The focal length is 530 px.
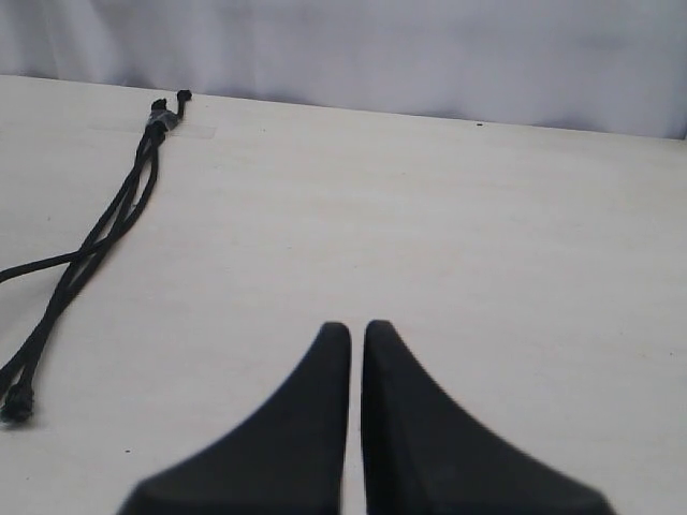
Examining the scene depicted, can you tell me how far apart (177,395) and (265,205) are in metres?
0.22

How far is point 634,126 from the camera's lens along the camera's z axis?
690 millimetres

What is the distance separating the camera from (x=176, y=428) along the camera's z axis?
30.4 cm

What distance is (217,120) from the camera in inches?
25.22

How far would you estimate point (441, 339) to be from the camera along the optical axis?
37.5 centimetres

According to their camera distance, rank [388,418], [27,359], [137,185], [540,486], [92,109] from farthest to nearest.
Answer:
[92,109], [137,185], [27,359], [388,418], [540,486]

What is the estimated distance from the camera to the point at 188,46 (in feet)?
2.21

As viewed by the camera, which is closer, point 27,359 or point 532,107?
point 27,359

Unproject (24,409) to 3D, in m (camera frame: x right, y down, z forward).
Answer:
(-0.175, 0.095, 0.293)

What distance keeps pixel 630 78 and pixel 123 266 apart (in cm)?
61.4

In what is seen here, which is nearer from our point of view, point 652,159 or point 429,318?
point 429,318

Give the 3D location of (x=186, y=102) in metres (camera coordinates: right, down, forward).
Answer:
(-0.199, -0.171, 0.679)

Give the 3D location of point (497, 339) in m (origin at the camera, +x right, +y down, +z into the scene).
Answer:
(0.111, 0.074, 0.379)

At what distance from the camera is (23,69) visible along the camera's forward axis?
706 millimetres

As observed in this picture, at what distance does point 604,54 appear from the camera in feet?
2.10

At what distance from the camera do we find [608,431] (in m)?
0.32

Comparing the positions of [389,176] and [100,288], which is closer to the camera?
[100,288]

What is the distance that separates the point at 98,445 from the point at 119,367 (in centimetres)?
5.5

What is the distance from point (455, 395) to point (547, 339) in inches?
3.64

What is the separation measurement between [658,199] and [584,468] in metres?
0.37

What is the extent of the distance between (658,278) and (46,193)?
54.2cm

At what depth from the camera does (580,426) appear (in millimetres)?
325

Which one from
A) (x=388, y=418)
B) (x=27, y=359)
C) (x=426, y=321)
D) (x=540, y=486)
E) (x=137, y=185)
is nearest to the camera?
(x=540, y=486)
